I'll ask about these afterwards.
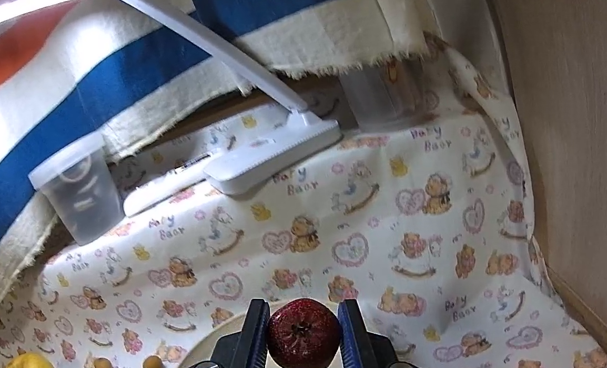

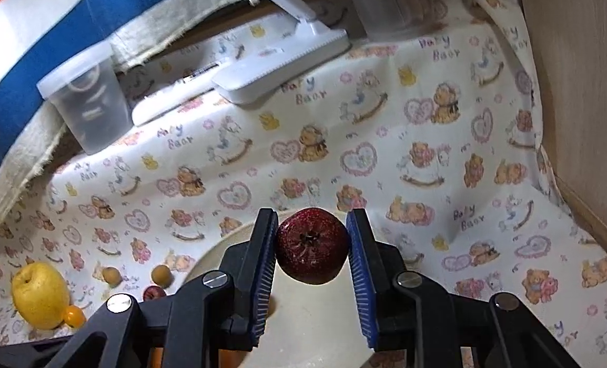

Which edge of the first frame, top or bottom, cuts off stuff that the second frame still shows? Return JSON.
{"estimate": "bottom"}

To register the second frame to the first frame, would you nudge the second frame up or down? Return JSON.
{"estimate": "down"}

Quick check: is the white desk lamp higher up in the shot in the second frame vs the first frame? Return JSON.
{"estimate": "yes"}

